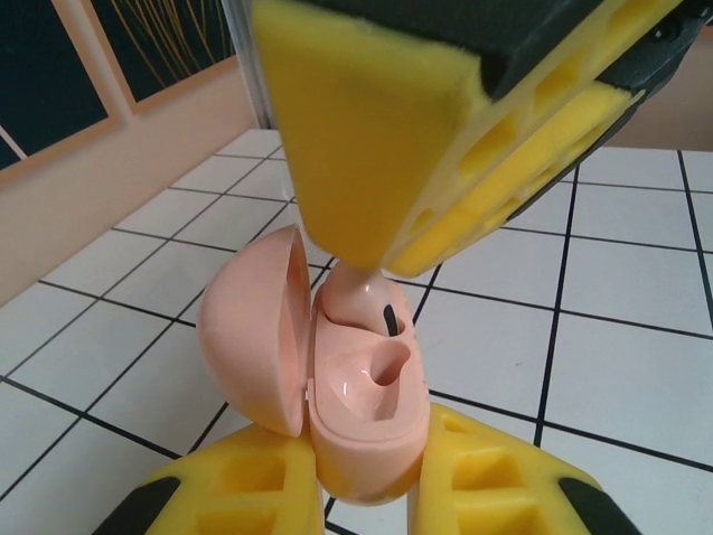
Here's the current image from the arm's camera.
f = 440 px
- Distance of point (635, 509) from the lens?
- 0.224 m.
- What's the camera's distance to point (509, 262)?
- 0.385 m.
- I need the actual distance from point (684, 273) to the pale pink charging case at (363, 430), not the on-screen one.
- 0.380 m.
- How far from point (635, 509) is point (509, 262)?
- 0.206 m.
